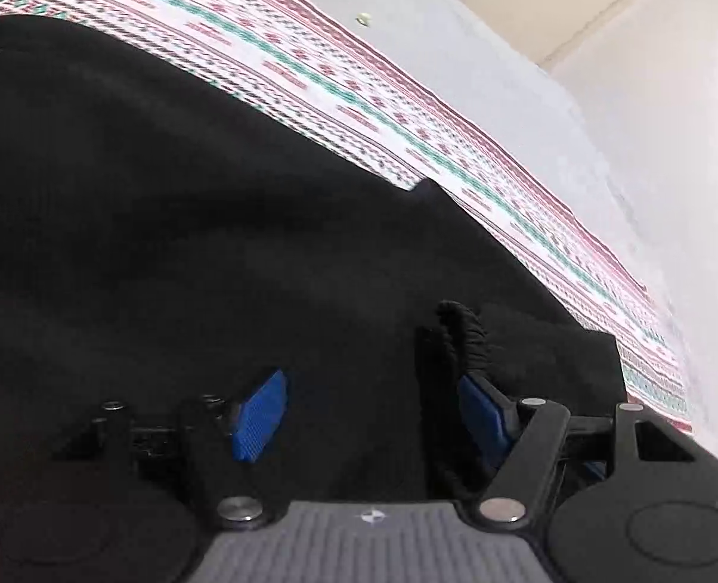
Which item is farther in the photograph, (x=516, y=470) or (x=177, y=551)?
(x=516, y=470)

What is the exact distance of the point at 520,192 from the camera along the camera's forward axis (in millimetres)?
539

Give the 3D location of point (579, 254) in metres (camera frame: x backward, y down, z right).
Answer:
(-0.582, -0.052, 0.313)

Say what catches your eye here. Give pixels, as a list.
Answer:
- gathered cuff (464, 329)

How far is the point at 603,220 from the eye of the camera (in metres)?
0.788

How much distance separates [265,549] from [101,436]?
0.054 metres

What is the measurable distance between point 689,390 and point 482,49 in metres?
0.873

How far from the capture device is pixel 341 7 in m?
0.494

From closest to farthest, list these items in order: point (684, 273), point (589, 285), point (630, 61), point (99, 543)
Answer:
point (99, 543)
point (589, 285)
point (684, 273)
point (630, 61)

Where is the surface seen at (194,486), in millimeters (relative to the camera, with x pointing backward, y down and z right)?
(-70, 34, -29)

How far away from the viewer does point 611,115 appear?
190.4 cm

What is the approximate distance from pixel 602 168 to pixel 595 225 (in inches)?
18.65

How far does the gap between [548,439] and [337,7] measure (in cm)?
56.2

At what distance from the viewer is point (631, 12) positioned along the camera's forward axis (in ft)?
6.393

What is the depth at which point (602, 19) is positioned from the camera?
2.083m

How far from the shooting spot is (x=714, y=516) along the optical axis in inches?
1.88

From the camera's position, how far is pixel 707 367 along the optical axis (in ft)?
3.756

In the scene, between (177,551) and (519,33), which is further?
(519,33)
